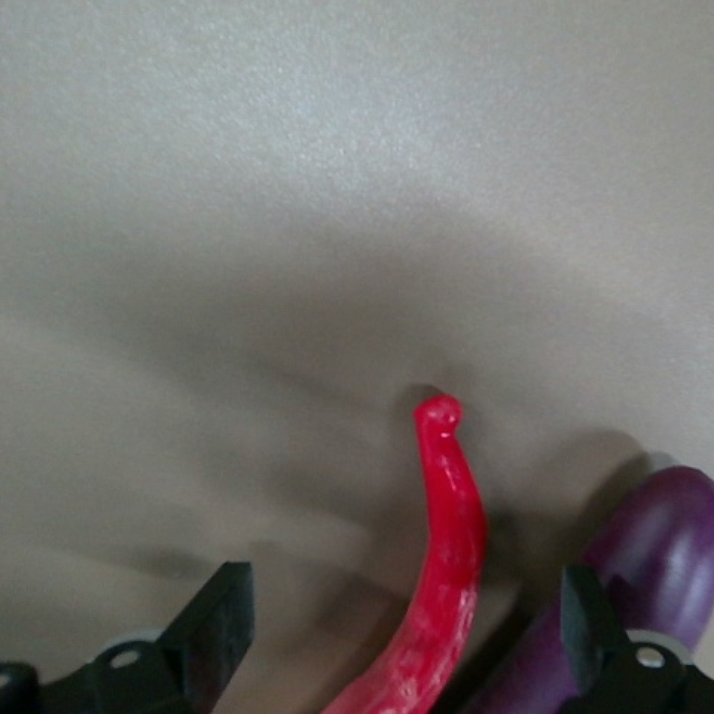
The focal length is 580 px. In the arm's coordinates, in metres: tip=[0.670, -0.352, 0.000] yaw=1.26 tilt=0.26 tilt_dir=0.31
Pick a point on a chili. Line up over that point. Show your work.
Chili: at (444, 580)
Going straight down, the gripper lands at: (408, 581)
Offset right in the image ≈ 0.009 m
Offset up in the image ≈ 0.004 m
Image right, in the arm's axes = (cos(yaw), sin(yaw)) = (cos(1.26), sin(1.26)) = (0.306, 0.952)
Image up, in the arm's axes = (-sin(yaw), cos(yaw)) = (-0.952, 0.306)
Move = offset right × image right + offset up × image up = 0.009 × (0.306, 0.952) + 0.004 × (-0.952, 0.306) = (-0.001, 0.010) m
New position = tip + move = (0.670, -0.352) + (-0.001, 0.010) = (0.669, -0.342) m
Distance to move = √((-0.001)² + 0.010²) = 0.010 m
Lined up before moving (within 0.02 m)? 0.010 < 0.02, so yes
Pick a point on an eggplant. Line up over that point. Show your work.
Eggplant: at (661, 548)
Going straight down, the gripper lands at: (408, 581)
Offset right in the image ≈ 0.064 m
Offset up in the image ≈ 0.017 m
Image right, in the arm's axes = (cos(yaw), sin(yaw)) = (cos(1.26), sin(1.26)) = (0.306, 0.952)
Image up, in the arm's axes = (-sin(yaw), cos(yaw)) = (-0.952, 0.306)
Move = offset right × image right + offset up × image up = 0.064 × (0.306, 0.952) + 0.017 × (-0.952, 0.306) = (0.003, 0.066) m
New position = tip + move = (0.670, -0.352) + (0.003, 0.066) = (0.673, -0.286) m
Distance to move = √(0.003² + 0.066²) = 0.066 m
Lined up before moving (within 0.02 m)? 0.066 ≥ 0.02, so no
